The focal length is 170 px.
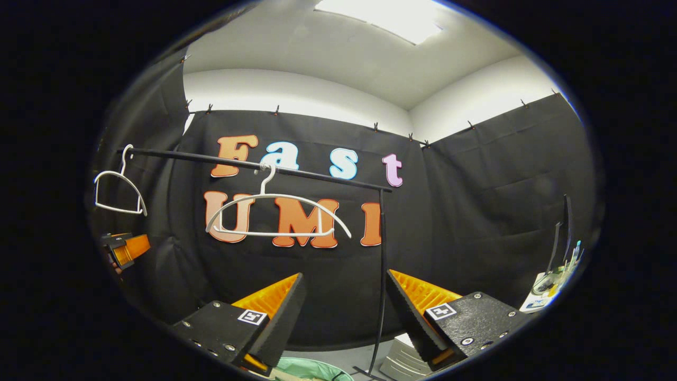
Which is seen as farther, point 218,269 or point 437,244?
point 437,244

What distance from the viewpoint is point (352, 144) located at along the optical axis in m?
1.23

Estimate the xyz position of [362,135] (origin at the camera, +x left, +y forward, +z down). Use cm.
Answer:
(-18.7, 128.7, -54.3)

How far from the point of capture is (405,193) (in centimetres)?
130.0

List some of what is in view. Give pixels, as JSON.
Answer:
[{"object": "hamper", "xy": [307, 368]}, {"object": "hanger", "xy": [275, 214]}]

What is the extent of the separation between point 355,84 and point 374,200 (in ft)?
6.76

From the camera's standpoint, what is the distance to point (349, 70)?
171.1 centimetres

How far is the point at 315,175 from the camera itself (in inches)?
18.84

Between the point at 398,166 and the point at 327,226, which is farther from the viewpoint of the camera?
the point at 398,166

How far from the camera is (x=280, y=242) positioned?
0.86 metres

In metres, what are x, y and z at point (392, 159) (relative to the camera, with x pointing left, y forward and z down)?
(-0.438, 1.322, -0.326)

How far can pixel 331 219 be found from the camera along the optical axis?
1.00 metres

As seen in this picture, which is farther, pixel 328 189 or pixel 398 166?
pixel 398 166

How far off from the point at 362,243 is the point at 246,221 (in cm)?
71.3

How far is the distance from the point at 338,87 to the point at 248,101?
4.205 ft

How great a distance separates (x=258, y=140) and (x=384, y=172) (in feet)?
3.15

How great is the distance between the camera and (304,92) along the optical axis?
168.9cm

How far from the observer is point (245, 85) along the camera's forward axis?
4.041 feet
